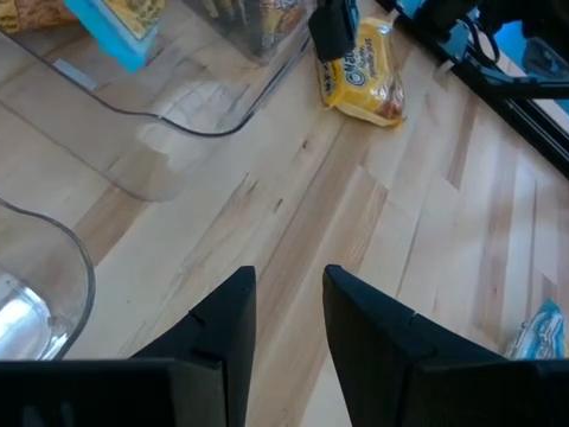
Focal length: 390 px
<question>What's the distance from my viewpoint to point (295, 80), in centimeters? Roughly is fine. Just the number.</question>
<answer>41</answer>
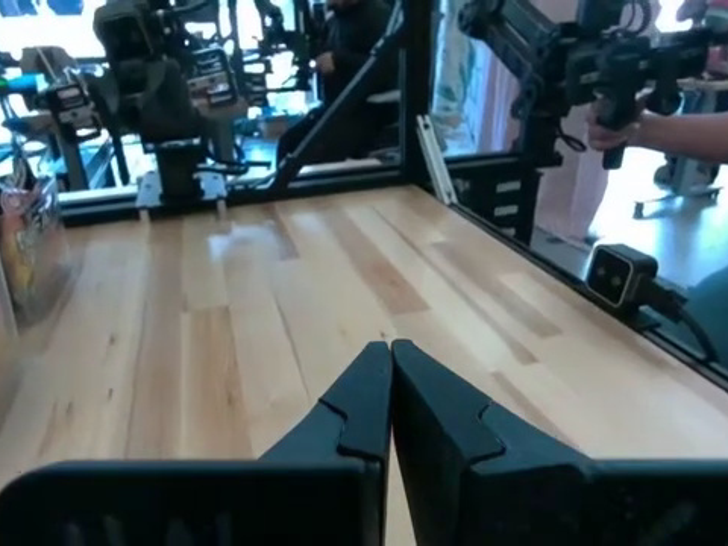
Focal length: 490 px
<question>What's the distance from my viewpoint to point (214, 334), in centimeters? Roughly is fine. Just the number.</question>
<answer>42</answer>
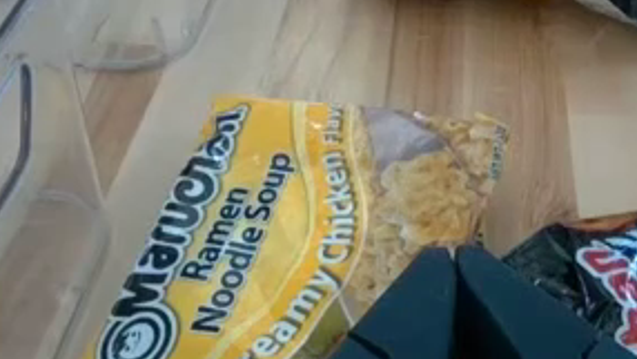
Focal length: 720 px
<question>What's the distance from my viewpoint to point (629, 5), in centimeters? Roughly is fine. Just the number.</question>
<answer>31</answer>
